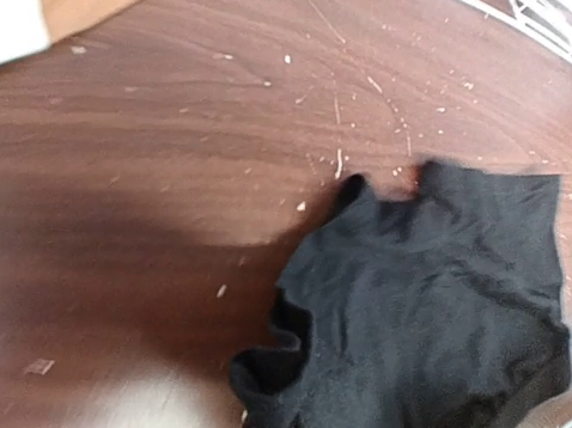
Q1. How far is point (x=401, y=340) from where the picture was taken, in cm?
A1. 22.0 cm

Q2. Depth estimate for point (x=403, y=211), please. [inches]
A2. 9.0 in

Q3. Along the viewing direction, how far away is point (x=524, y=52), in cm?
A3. 35.6 cm

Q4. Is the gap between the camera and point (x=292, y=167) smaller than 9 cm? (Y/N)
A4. N

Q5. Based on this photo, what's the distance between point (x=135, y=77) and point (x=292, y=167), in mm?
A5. 88 mm

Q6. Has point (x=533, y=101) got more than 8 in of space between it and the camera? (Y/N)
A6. Y

